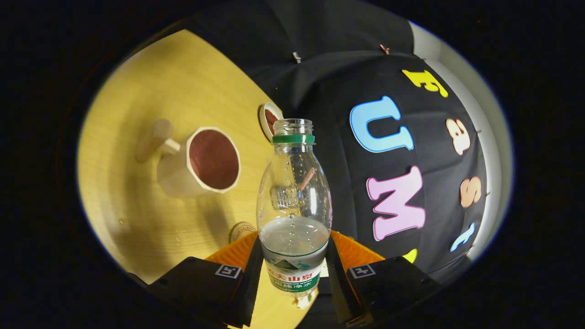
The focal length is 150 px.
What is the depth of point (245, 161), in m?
0.390
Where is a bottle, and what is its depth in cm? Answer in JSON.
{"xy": [293, 204], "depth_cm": 9.6}
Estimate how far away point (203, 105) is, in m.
0.280
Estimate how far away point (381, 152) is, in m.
0.595
